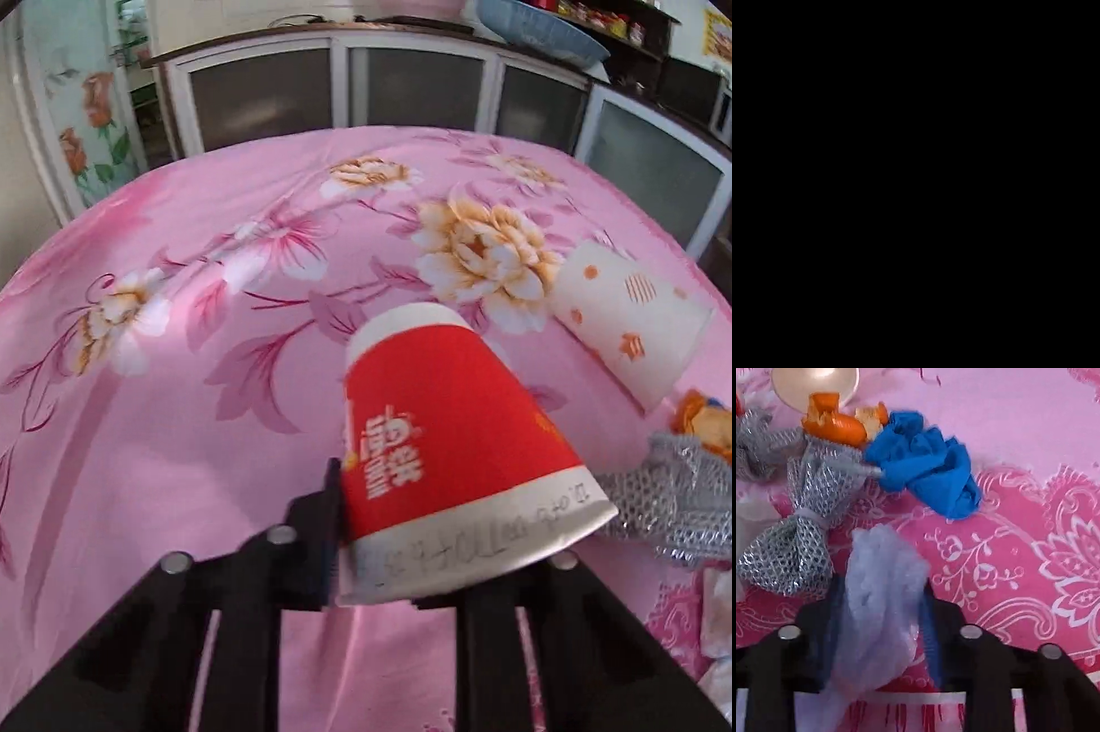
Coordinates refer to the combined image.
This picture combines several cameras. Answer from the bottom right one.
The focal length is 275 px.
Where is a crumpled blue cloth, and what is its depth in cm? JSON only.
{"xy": [925, 466], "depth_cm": 13.9}
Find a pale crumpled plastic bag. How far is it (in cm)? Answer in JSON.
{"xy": [881, 569], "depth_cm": 10.8}
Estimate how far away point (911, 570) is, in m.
0.111
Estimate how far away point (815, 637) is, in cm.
7.7
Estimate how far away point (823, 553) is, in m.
0.129
